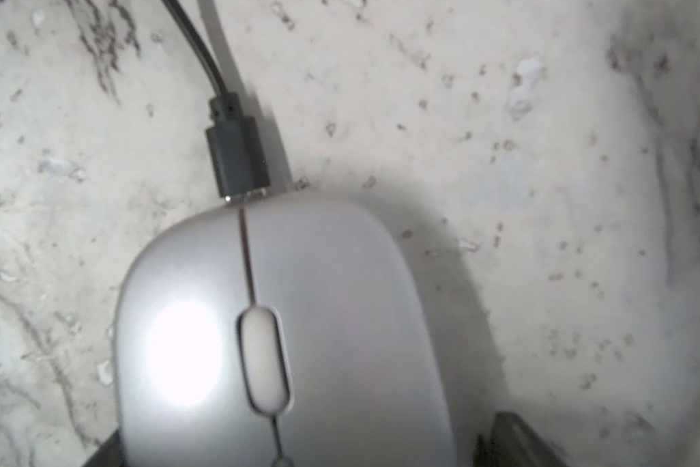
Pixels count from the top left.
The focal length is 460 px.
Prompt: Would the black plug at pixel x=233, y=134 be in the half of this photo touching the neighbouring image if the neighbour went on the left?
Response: yes

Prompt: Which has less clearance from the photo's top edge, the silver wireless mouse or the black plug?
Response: the black plug

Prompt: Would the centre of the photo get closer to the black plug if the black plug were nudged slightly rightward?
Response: yes

